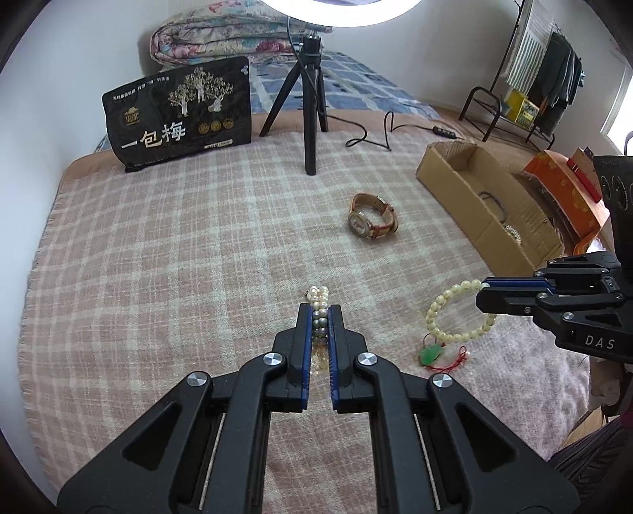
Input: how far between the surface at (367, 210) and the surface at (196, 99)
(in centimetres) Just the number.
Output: 29.6
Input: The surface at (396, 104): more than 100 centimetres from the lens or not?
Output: no
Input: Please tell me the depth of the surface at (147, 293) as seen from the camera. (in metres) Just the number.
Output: 0.201
